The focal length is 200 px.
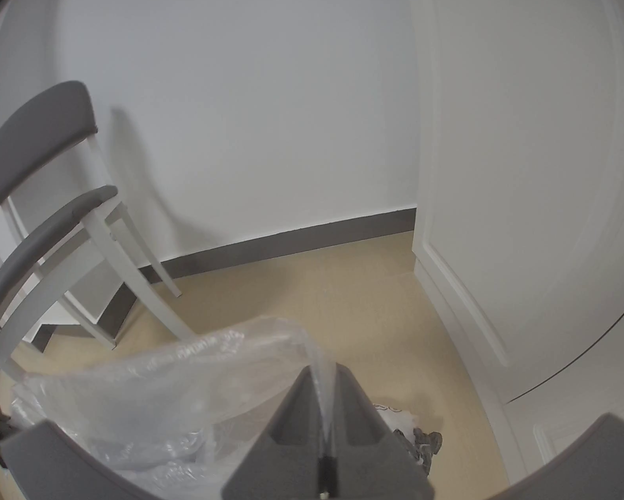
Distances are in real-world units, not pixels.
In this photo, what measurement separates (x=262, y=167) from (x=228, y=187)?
120 millimetres

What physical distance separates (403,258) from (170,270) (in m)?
0.868

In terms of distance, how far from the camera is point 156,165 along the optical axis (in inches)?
20.10

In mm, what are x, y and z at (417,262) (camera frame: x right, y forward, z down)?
(282, 504, 31)

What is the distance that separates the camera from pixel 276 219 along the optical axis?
25.78 inches

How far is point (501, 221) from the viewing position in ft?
0.627

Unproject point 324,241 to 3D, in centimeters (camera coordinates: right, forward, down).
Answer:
(4.2, 70.6, -3.0)

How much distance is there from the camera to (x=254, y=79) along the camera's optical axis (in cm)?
41.9

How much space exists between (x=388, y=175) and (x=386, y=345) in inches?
18.99

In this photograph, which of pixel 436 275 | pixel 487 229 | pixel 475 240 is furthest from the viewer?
pixel 436 275

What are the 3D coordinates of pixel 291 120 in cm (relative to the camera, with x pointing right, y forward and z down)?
(-5.8, 48.8, -33.9)

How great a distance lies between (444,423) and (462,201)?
38.3 centimetres

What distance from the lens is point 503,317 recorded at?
19.9 cm

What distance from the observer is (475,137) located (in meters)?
0.200

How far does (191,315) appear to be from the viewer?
1.898 feet

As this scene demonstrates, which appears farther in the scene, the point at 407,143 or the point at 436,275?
the point at 407,143

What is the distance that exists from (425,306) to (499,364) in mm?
253

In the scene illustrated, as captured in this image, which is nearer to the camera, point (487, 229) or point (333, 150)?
point (487, 229)

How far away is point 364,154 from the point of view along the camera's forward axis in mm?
550

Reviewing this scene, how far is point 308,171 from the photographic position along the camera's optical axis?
1.879ft

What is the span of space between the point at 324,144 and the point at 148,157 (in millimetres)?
528

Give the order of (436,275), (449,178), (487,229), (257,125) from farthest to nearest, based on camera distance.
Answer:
(257,125) → (436,275) → (449,178) → (487,229)
